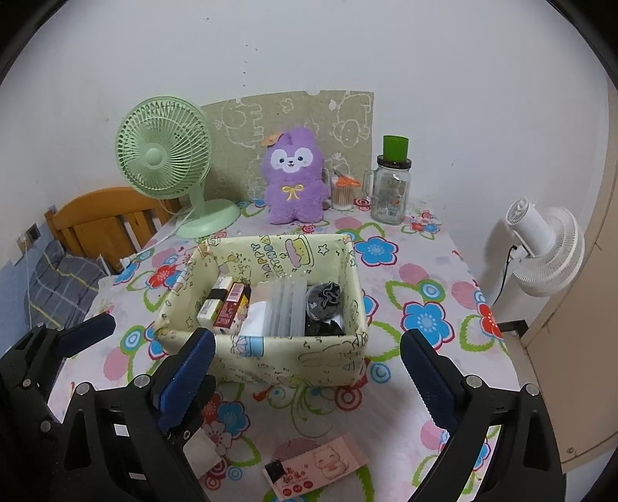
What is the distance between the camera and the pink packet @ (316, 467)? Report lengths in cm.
I'd estimate 15.9 cm.

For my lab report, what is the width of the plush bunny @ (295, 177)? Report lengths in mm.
I'd put it at 127 mm.

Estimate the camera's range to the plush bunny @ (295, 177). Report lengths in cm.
About 46.9 cm.

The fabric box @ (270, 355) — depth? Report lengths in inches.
It's about 7.1 in away.

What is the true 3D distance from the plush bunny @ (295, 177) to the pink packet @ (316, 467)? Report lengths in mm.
Roughly 480 mm in a straight line.

